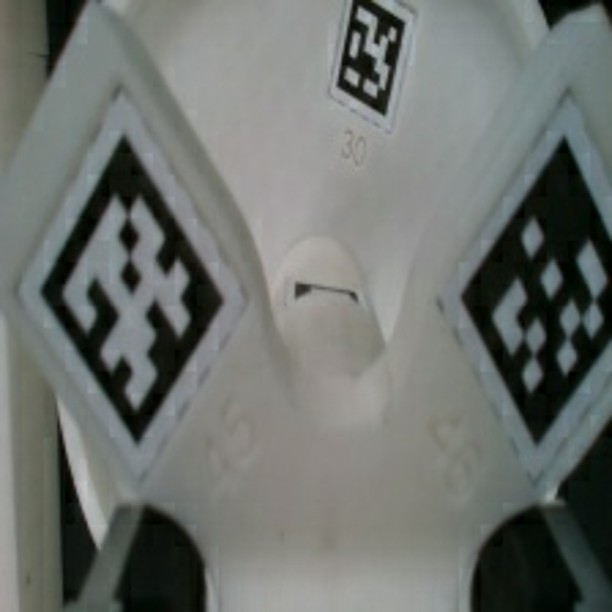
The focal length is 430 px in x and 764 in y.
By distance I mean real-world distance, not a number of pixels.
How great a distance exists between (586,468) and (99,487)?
0.201m

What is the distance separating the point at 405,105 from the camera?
164 mm

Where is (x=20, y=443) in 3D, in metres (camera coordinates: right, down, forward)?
(-0.107, 0.030, 0.160)

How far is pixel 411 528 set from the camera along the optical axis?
6.4 cm

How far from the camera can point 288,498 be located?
0.063 meters

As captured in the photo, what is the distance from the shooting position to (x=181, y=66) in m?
0.162

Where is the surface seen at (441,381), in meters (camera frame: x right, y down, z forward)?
(0.018, 0.006, 0.060)

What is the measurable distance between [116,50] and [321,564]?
1.90 inches

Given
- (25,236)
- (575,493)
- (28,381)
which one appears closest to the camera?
(25,236)

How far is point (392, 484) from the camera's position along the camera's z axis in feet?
0.206

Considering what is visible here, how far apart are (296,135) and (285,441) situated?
4.54 inches

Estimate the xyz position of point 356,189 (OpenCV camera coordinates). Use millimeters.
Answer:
(18, -25, 169)

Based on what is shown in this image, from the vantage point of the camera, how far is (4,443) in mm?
155

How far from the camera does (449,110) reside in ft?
0.538

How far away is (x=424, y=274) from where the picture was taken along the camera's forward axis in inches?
2.43

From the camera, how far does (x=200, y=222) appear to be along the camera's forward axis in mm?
56

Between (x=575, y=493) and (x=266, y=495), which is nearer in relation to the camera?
(x=266, y=495)

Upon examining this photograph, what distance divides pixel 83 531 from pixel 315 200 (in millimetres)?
131

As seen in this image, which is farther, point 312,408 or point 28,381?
point 28,381

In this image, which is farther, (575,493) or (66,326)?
(575,493)

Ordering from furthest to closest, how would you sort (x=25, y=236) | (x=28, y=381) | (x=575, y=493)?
(x=575, y=493)
(x=28, y=381)
(x=25, y=236)

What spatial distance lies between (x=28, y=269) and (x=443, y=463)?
58 mm
